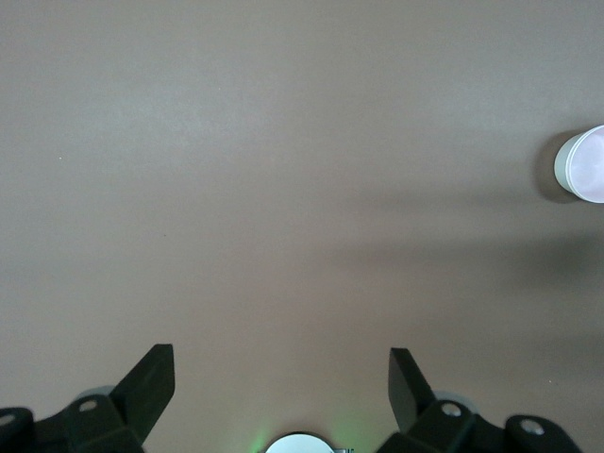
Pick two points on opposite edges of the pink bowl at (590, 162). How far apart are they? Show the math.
True span ~ 9.6 cm
Opposite edges: (578, 134), (578, 196)
Span in pixels = 196 - 134 = 62 px
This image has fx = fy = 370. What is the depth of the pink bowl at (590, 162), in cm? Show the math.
Depth = focal length * true span / span in pixels = 370 * 9.6 / 62 = 57.3 cm
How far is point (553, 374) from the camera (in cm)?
66.5
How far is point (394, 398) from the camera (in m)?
0.141
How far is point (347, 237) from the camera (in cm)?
61.9
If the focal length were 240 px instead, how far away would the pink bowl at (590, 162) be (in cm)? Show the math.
Depth = focal length * true span / span in pixels = 240 * 9.6 / 62 = 37.2 cm
